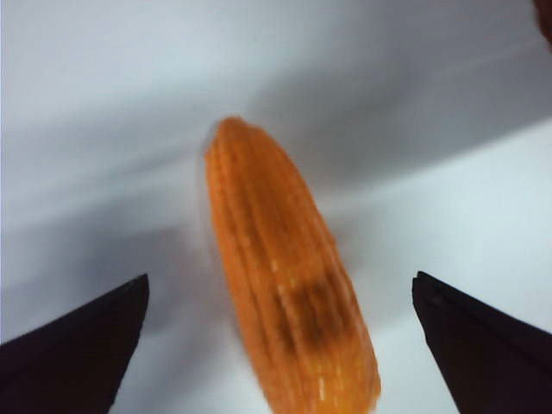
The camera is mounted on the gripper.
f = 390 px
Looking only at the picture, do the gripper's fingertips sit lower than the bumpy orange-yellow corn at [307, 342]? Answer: no
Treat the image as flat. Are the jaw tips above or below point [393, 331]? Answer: above
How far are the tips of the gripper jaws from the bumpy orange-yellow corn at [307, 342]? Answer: 2.4 centimeters
